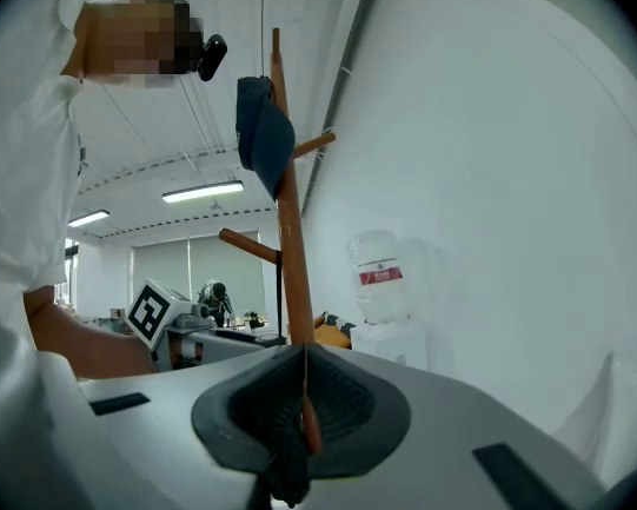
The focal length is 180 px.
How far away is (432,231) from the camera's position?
714 mm

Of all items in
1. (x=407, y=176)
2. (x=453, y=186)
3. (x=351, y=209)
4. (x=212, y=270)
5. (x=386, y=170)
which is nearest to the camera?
(x=453, y=186)

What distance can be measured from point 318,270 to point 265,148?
2.974m

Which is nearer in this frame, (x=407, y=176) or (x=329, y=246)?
(x=407, y=176)

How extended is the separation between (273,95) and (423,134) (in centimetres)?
76.3

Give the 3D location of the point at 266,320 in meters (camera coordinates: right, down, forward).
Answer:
(-1.132, 1.465, 3.673)

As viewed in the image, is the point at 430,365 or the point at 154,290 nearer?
the point at 154,290

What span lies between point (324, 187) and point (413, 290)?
1921mm

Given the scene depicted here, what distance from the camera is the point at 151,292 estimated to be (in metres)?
0.158

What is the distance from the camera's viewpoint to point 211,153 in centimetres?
191.5

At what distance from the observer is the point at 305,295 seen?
8.42 inches

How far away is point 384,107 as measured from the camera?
0.865 meters

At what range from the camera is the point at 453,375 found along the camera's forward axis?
22.69 inches

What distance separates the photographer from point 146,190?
2.064 meters

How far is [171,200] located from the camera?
201.2 centimetres

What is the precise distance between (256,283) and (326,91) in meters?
3.677

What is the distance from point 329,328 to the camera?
2.168 m

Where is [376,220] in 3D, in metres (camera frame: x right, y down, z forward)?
(0.397, -0.234, 1.183)

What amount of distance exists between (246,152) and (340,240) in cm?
173.1

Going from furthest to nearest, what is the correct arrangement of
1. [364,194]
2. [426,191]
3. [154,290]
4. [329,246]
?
1. [329,246]
2. [364,194]
3. [426,191]
4. [154,290]

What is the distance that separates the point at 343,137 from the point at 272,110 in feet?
5.391

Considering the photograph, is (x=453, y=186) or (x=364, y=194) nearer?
(x=453, y=186)

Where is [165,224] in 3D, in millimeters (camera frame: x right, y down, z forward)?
(-3682, -750, 3379)
